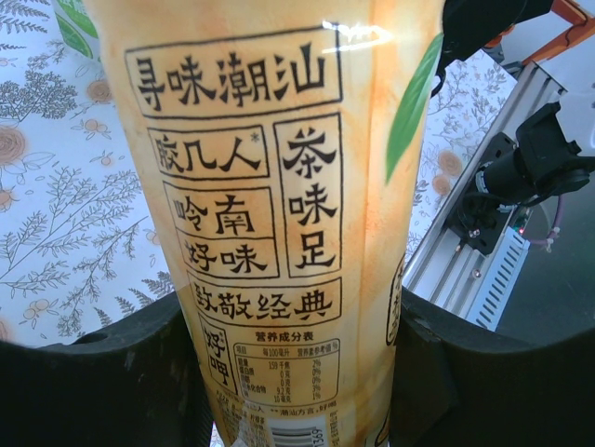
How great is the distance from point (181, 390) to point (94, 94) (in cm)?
37.7

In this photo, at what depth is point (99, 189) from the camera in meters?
0.343

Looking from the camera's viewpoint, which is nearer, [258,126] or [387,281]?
[258,126]

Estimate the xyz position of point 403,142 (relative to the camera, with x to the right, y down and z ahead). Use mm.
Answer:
(21, -15, 68)

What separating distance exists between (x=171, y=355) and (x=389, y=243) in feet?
0.183

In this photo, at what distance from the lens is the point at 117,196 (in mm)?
346

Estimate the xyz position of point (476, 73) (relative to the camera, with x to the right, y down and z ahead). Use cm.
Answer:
(29.4, -24.3, 58.1)

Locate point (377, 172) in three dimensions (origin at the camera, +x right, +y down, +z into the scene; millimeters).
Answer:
(16, -10, 68)

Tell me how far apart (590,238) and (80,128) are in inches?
26.87

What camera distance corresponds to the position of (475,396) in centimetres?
6.3

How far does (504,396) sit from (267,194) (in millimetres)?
49

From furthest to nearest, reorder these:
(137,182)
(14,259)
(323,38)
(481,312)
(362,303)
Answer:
(481,312)
(137,182)
(14,259)
(362,303)
(323,38)

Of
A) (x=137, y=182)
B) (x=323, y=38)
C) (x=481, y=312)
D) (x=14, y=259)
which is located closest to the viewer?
(x=323, y=38)

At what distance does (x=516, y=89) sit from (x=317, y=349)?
2.228 ft

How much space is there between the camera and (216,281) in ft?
0.244

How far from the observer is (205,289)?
7.7 centimetres

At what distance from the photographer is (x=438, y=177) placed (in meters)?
0.480

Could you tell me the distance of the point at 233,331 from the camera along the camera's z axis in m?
0.080

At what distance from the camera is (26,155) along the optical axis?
33.3 centimetres

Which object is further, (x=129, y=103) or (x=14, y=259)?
(x=14, y=259)

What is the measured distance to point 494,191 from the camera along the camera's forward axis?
1.522 ft

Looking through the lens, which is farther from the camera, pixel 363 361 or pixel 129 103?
pixel 363 361
